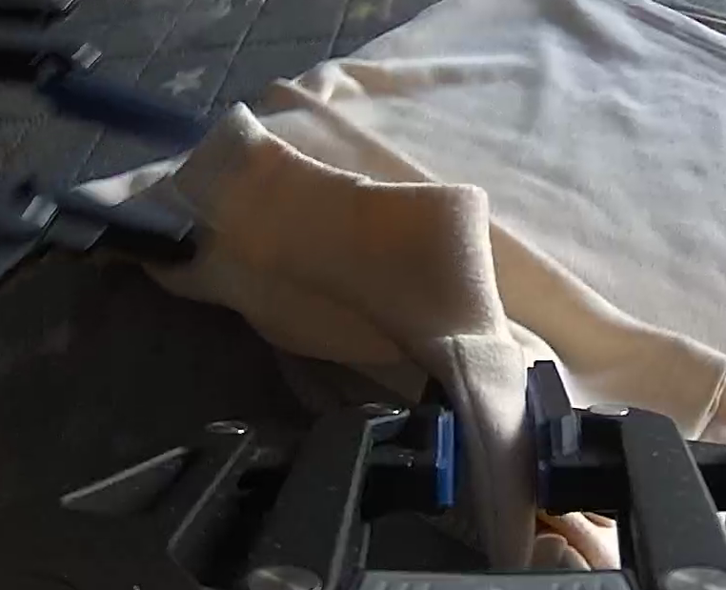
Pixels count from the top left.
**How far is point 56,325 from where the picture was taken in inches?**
10.0 inches

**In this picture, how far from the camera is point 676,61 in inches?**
12.3 inches

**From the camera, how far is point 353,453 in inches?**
3.4 inches

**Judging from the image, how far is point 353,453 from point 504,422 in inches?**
1.5 inches

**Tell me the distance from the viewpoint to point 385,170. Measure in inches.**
10.3 inches

